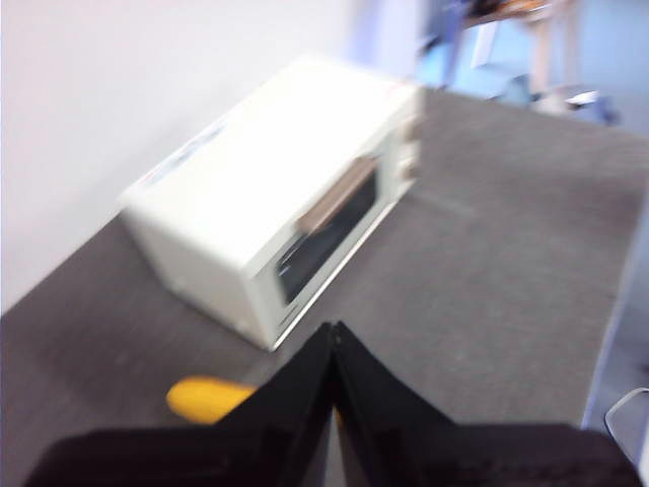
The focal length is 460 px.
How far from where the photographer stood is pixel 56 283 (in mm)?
741

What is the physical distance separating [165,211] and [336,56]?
86.4cm

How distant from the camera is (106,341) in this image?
660 millimetres

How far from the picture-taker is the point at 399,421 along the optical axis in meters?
0.08

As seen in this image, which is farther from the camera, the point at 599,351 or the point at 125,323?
the point at 125,323

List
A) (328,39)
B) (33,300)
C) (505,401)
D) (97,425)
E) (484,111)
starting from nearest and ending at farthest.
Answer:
(505,401) → (97,425) → (33,300) → (484,111) → (328,39)

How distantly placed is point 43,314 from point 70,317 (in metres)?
0.05

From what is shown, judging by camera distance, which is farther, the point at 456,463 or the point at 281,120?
the point at 281,120

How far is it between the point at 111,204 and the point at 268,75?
44.7cm

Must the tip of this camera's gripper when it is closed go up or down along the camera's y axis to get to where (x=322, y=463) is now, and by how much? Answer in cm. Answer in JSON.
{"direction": "down", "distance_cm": 1.9}

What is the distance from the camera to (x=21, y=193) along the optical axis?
66.5 cm

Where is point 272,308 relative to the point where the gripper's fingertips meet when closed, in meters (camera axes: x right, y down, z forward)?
(-0.072, 0.048, 0.425)

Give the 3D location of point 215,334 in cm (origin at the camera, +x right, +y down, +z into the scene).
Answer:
(-16.3, 12.6, 64.6)

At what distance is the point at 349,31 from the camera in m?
1.23

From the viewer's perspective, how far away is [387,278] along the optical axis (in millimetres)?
669

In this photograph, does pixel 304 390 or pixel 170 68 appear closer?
pixel 304 390

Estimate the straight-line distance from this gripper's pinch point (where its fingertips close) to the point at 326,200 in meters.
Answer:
0.41

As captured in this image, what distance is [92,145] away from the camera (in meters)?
0.73

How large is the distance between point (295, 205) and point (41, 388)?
17.43 inches

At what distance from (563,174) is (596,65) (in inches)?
75.77

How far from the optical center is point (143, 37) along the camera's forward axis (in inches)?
28.81

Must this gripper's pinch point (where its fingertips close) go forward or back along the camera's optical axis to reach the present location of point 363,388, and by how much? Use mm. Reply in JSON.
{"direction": "back", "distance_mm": 33}

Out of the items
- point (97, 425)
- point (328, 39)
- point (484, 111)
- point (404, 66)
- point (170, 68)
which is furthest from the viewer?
point (404, 66)

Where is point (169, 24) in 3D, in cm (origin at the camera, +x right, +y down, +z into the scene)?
(-26.7, -36.2, 76.3)

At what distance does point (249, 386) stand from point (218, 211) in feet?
0.76

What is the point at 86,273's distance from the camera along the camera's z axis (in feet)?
2.46

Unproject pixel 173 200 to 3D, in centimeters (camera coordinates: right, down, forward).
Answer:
(-18.1, -5.0, 52.7)
